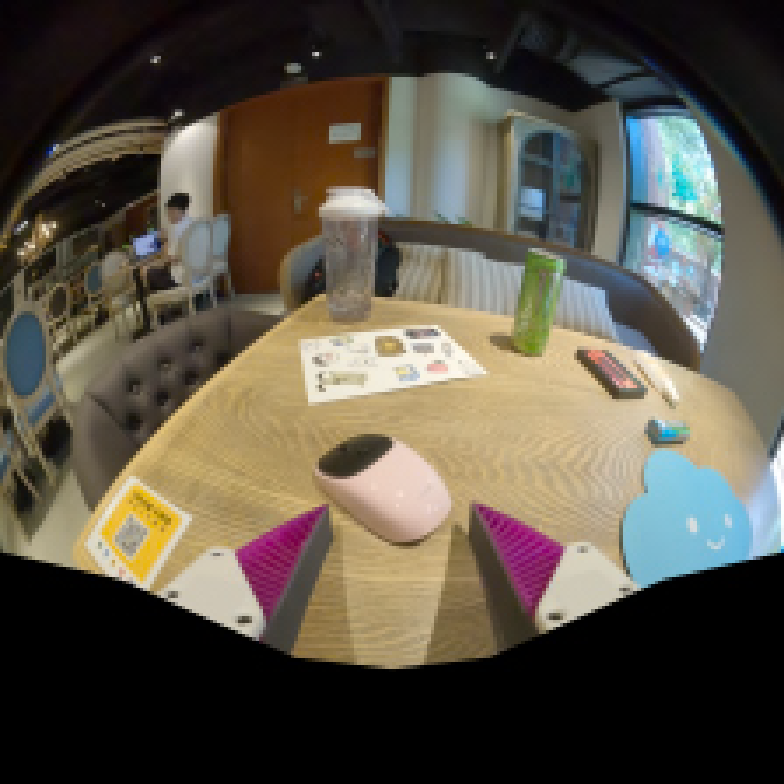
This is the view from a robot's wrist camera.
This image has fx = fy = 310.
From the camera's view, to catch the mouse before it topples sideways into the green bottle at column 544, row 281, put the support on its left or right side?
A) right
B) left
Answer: A
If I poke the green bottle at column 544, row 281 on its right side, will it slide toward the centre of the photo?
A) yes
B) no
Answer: A
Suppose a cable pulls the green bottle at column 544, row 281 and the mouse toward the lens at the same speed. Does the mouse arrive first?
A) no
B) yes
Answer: B
